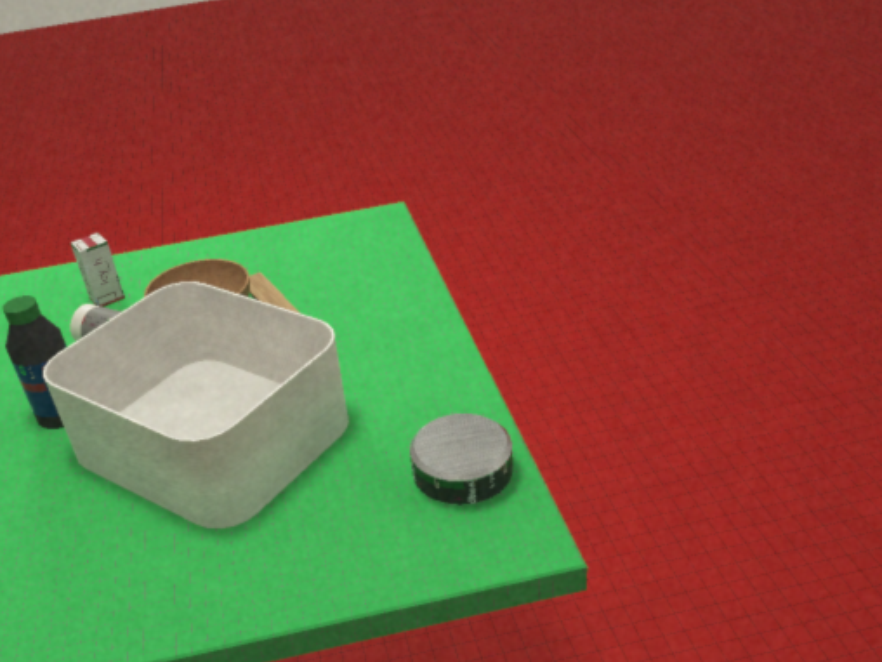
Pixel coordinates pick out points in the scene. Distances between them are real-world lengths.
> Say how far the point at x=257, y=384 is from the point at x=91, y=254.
11.0in.
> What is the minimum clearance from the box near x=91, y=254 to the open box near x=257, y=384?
7.1in.
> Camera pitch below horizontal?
33°.
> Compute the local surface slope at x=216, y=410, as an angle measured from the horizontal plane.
0°.
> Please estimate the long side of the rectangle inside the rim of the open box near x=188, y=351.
8.4in.
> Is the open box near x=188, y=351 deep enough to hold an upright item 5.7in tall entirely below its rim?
No.
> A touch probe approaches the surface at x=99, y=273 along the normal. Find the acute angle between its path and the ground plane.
0°.
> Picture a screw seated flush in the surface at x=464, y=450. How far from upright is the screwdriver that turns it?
0°.
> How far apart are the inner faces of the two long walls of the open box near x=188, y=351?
7.2in.
